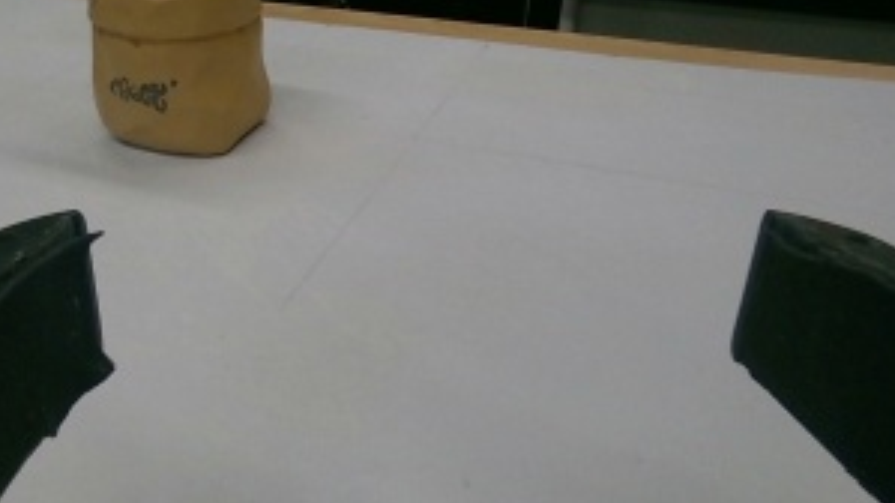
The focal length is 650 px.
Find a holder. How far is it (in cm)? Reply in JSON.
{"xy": [178, 55], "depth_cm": 28.3}
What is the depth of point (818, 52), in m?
1.49
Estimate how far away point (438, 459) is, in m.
0.17
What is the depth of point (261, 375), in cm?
19.6
